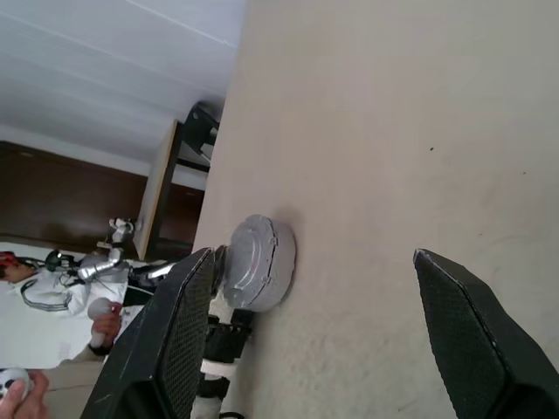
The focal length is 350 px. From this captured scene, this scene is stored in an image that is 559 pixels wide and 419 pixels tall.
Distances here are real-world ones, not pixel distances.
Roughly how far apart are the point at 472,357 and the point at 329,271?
16.3 centimetres

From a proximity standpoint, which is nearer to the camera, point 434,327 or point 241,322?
point 434,327

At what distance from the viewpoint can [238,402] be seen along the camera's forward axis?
31.3 centimetres

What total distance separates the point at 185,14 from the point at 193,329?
984 millimetres

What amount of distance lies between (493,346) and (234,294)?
0.247m

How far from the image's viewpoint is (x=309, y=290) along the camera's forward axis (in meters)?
0.252

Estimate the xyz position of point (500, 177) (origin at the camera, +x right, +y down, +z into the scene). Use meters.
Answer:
(0.095, -0.013, 0.143)

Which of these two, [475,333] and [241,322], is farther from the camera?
[241,322]

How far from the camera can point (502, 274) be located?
13.2 centimetres

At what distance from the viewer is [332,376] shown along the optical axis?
0.209 m

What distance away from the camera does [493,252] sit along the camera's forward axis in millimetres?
137

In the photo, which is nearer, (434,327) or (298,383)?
(434,327)

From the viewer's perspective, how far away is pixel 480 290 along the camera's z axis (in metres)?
0.078

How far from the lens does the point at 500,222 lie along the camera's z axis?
0.453ft

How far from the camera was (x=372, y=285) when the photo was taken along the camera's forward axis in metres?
0.195

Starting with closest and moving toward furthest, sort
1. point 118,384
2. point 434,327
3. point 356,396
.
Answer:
1. point 118,384
2. point 434,327
3. point 356,396

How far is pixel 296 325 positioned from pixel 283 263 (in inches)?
1.90

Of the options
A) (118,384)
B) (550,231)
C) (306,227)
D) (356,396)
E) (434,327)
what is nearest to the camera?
(118,384)

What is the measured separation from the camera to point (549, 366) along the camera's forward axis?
61 mm

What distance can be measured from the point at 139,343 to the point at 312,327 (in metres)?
0.189

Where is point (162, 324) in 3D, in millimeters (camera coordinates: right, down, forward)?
(-23, 24, 70)

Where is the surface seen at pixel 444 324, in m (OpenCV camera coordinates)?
(0.042, 0.029, 0.084)

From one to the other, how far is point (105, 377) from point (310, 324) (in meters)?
0.196
